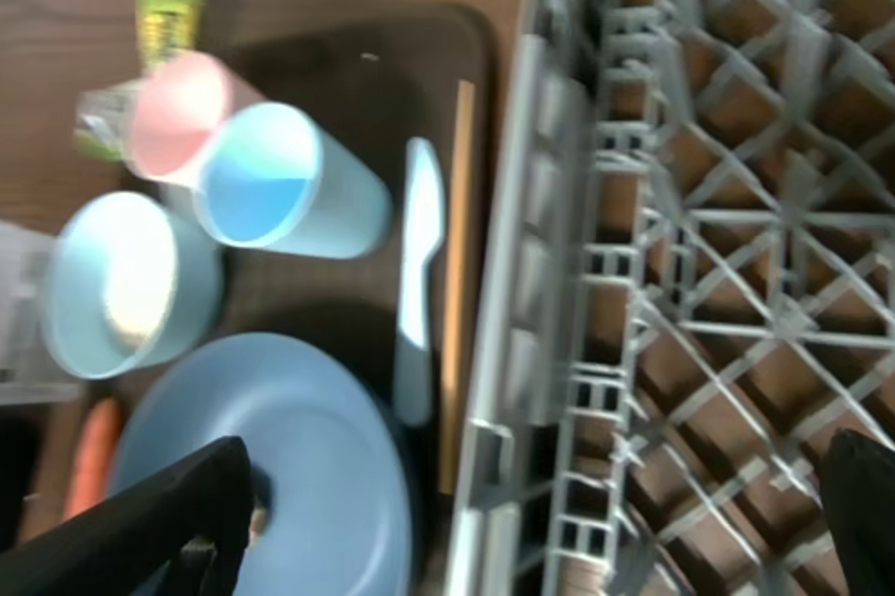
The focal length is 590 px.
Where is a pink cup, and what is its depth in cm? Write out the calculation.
Location: (197, 92)
Endpoints: (139, 174), (223, 65)
Span in pixels = √((223 - 139)² + (174 - 65)²) = 138 px
Physical span ≈ 7.7 cm
Distance = focal length × physical span / span in pixels = 590 × 7.7 / 138 = 32.9 cm
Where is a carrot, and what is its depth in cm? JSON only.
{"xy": [103, 418], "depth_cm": 39.5}
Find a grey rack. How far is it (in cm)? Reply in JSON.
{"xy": [804, 216], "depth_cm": 27.3}
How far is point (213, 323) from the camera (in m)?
0.39
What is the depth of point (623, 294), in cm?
30.0
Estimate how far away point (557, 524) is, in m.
0.28
